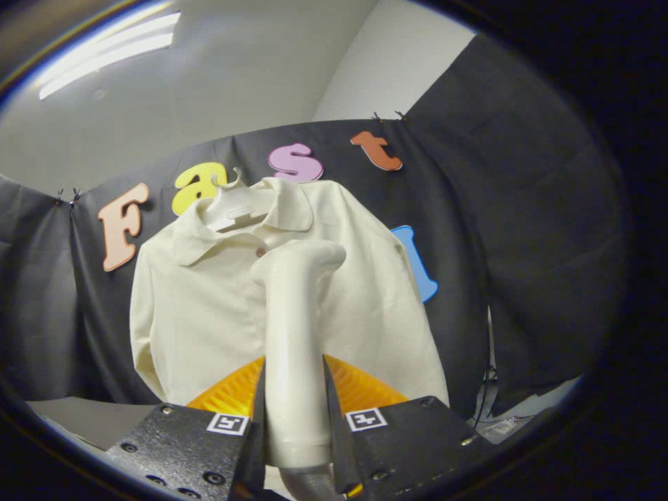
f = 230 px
1. Locate the cream shirt with one point.
<209, 313>
2. Point to a garment steamer.
<296, 334>
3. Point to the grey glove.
Not in this picture.
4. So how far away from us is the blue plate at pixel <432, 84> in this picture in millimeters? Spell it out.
Not in view.
